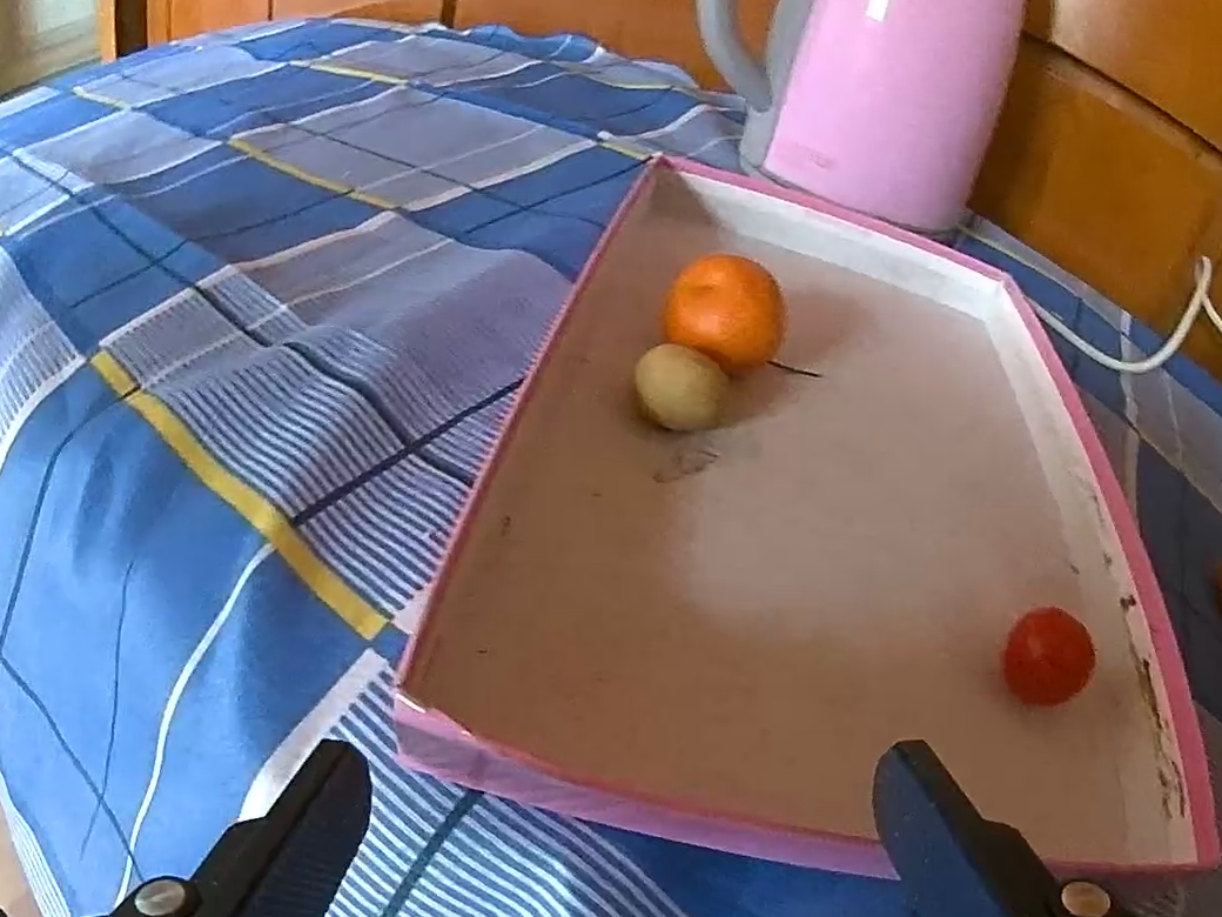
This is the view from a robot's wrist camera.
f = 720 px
### Which way should the gripper drift, right or left, to bump into the red tomato seen at [1045, 657]? Format: JSON
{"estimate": "right"}

### If both were identical tools, which would look smaller to this wrist camera, the pink kettle or the red tomato seen at [1045, 657]? Format: JSON
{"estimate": "the pink kettle"}

### If a loop walks image rows from top to bottom, which of the pink kettle or the small yellow-green fruit seen at [680, 386] does it hit first? Format: JSON
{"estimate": "the pink kettle"}

### Coming at the pink kettle from the same side as the small yellow-green fruit seen at [680, 386]: is that the left or right in the camera image? Format: JSON
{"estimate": "left"}

### Which half of the picture would contain the pink kettle, left or right, after a flip that keeps the top and bottom edges where they are? Format: JSON
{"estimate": "left"}

### To fix the centring error on the red tomato seen at [1045, 657], should the camera be rotated left or right? Format: JSON
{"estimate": "right"}

